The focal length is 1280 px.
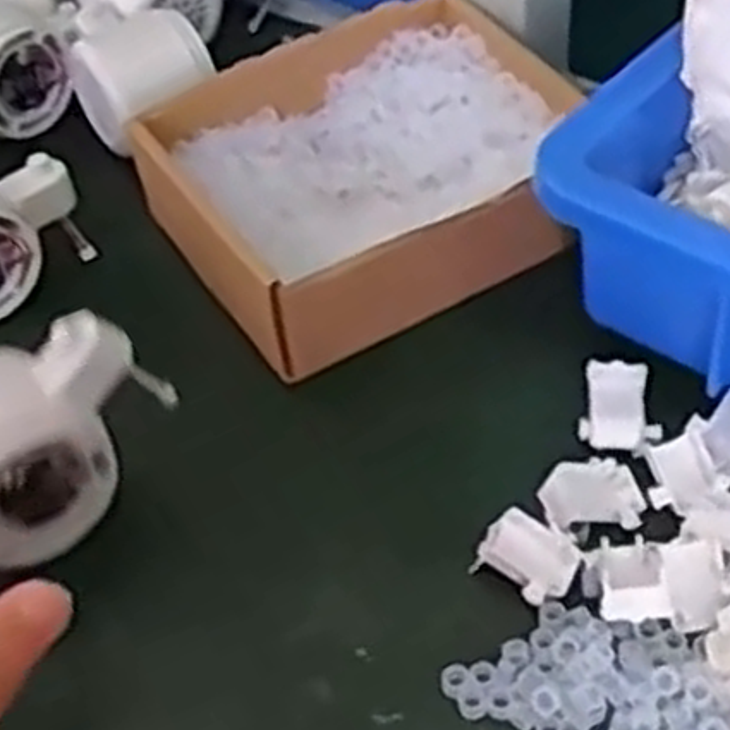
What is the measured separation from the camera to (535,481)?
1.489 ft

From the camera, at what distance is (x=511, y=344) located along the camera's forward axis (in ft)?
1.657

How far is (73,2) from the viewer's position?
0.631m

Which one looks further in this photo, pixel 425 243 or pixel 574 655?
pixel 425 243

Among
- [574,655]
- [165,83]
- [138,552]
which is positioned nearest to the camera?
[574,655]

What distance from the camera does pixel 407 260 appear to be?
1.602 ft

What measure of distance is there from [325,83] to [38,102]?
0.144 metres

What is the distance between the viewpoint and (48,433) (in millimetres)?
423

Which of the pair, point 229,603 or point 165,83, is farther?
point 165,83

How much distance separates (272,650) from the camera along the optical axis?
0.416 meters

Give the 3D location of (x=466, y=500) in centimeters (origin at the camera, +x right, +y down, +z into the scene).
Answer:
(3.6, 4.8, 45.1)

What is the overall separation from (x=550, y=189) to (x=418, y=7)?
183 millimetres

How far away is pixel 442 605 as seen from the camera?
42.8 centimetres

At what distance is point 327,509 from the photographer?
45.5cm

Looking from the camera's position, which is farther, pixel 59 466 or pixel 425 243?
pixel 425 243

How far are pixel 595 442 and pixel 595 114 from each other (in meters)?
0.122

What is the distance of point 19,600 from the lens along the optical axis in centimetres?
35.4

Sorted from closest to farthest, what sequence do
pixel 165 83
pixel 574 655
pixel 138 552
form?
pixel 574 655 → pixel 138 552 → pixel 165 83

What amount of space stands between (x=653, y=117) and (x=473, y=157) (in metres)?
0.096

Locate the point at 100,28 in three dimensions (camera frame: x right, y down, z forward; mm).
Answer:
(-125, -160, 612)

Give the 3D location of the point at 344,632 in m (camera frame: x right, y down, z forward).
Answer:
(-0.006, 0.087, 0.422)

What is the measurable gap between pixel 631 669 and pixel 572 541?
0.173ft

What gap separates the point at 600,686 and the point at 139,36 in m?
0.367
